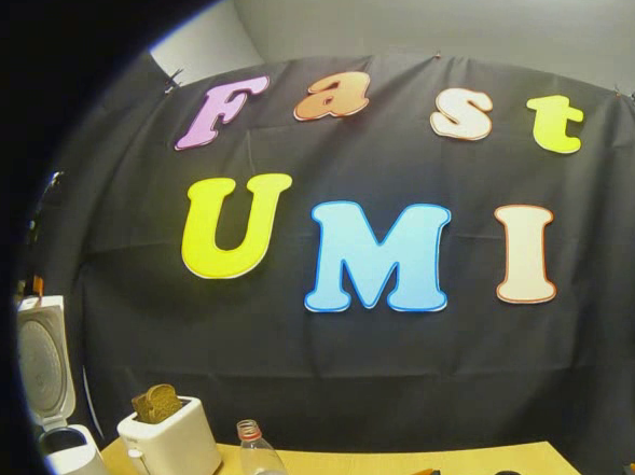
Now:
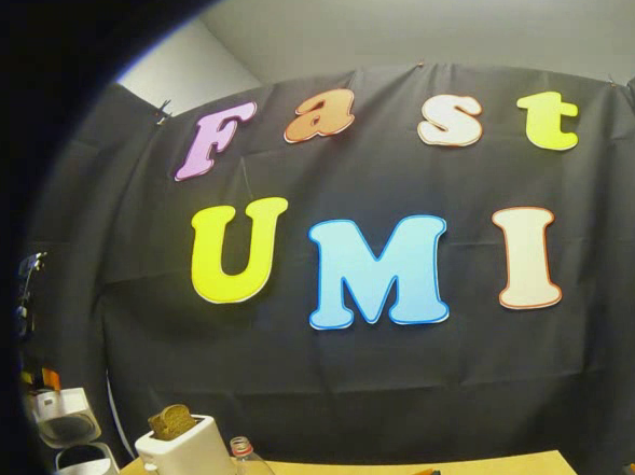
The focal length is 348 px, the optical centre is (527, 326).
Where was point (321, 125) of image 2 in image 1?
[334, 105]
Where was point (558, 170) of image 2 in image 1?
[561, 172]
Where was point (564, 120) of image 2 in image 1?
[570, 124]
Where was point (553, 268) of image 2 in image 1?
[550, 266]
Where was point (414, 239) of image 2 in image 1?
[418, 227]
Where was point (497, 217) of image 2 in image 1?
[500, 212]
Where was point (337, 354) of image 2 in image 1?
[331, 338]
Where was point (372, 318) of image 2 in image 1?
[369, 303]
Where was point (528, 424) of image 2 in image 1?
[518, 415]
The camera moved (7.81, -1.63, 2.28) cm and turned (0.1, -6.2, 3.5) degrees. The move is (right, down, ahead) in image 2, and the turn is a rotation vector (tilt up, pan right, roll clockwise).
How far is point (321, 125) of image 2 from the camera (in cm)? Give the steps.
Same point in image 1: (334, 105)
Lens distortion: too large to triangulate
Depth ≈ 71.1 cm
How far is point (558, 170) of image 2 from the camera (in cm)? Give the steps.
Same point in image 1: (561, 172)
Lens distortion: too large to triangulate
Depth ≈ 87.9 cm
